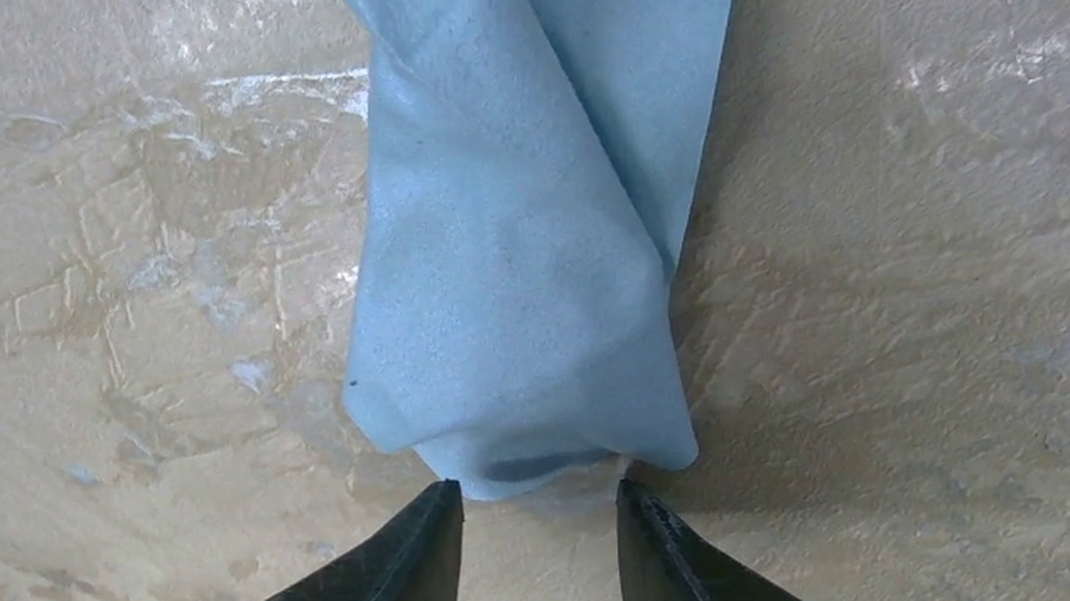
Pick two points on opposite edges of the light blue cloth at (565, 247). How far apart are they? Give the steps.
Real span ≈ 5.0 cm
Endpoints: (364, 247), (681, 248)
Span in the image = √((681 − 364)² + (248 − 247)²) = 317 px
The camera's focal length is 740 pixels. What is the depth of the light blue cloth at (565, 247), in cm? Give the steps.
Depth = focal length × real span ÷ span in the image = 740 × 5.0 ÷ 317 = 11.7 cm
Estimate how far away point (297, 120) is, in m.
0.118
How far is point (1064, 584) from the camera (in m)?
0.138
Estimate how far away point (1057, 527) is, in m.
0.130
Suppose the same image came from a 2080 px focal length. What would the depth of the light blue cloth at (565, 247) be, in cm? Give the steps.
Depth = focal length × real span ÷ span in the image = 2080 × 5.0 ÷ 317 = 32.8 cm
